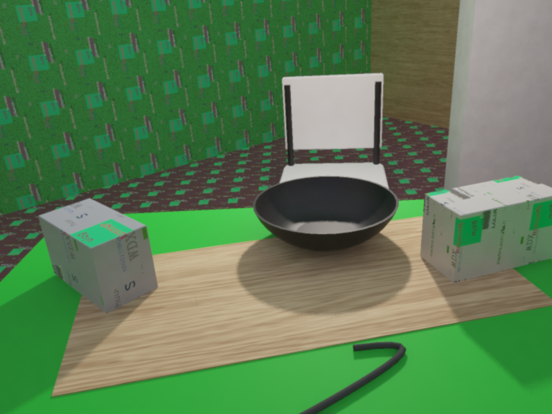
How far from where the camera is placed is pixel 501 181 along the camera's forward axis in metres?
0.544

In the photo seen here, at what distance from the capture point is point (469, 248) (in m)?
0.492

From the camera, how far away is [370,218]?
0.625 m

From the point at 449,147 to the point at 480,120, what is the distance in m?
0.227

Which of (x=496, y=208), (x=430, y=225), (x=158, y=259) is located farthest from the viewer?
(x=158, y=259)

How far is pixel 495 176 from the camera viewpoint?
2.032m

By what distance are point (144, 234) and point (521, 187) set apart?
40.3 centimetres

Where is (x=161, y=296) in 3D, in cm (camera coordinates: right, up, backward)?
(-12.0, -9.4, -51.4)

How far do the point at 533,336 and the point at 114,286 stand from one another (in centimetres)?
39.2

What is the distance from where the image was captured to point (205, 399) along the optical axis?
0.381 metres

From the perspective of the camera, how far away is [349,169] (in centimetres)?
212.1

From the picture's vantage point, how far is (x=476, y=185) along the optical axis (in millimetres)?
539

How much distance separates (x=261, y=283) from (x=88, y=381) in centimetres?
19.4

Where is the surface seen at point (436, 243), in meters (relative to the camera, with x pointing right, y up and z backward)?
(0.171, -0.039, -0.521)

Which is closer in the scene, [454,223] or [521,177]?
[454,223]

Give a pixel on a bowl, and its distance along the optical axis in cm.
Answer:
[325,211], 66.4 cm

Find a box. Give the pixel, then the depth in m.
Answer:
[100, 253], 0.469 m

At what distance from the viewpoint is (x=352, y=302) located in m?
0.485

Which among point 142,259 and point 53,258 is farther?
point 53,258
